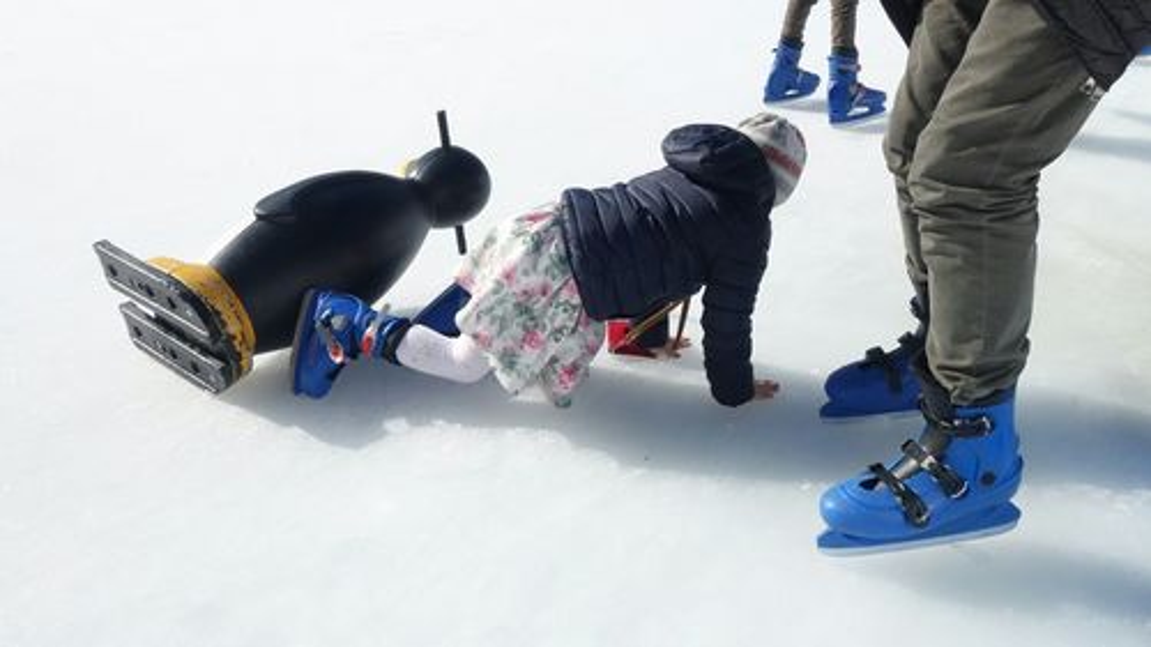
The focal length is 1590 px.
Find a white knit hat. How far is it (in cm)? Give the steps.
Location: (779, 150)
Edges: (763, 113), (793, 189)
Apparent span = sqrt((793 - 763)**2 + (189 - 113)**2) = 82 px
Physical span ~ 14.7 cm
Depth = focal length * physical span / apparent span = 1590 * 14.7 / 82 = 285.0 cm
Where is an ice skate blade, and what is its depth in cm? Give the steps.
Location: (926, 539)
Edges: (820, 551), (1018, 519)
Apparent span = sqrt((1018 - 820)**2 + (551 - 519)**2) = 201 px
Physical span ~ 31.7 cm
Depth = focal length * physical span / apparent span = 1590 * 31.7 / 201 = 250.8 cm
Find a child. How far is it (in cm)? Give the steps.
Location: (588, 275)
Edges: (293, 385), (799, 173)
Apparent span = sqrt((799 - 293)**2 + (385 - 173)**2) = 549 px
Physical span ~ 97.3 cm
Depth = focal length * physical span / apparent span = 1590 * 97.3 / 549 = 281.8 cm
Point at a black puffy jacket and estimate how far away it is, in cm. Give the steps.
Location: (682, 245)
Edges: (664, 139), (719, 401)
Apparent span = sqrt((719 - 664)**2 + (401 - 139)**2) = 268 px
Physical span ~ 47.1 cm
Depth = focal length * physical span / apparent span = 1590 * 47.1 / 268 = 279.4 cm
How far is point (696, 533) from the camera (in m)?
2.622
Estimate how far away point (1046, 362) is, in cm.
304.1
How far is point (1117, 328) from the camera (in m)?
3.154
